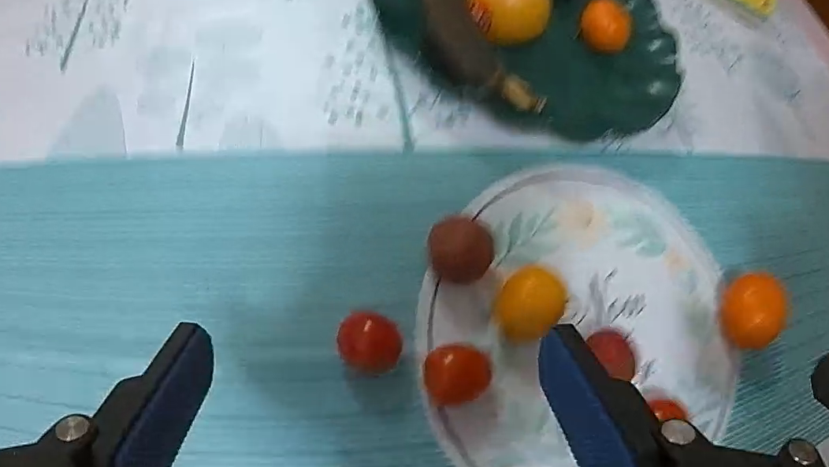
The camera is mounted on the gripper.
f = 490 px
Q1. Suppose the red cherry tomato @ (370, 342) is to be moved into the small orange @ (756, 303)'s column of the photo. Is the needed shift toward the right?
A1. Yes

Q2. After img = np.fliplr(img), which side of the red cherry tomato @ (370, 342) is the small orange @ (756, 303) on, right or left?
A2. Left

